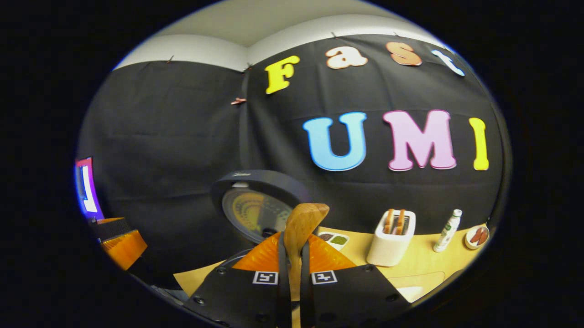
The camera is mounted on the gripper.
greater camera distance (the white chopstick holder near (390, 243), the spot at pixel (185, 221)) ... The spot at pixel (185, 221).
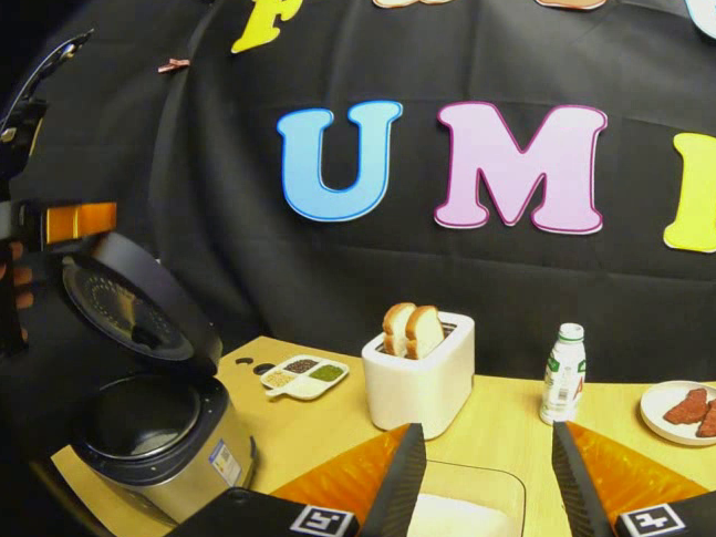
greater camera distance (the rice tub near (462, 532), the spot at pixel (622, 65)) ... The spot at pixel (622, 65).
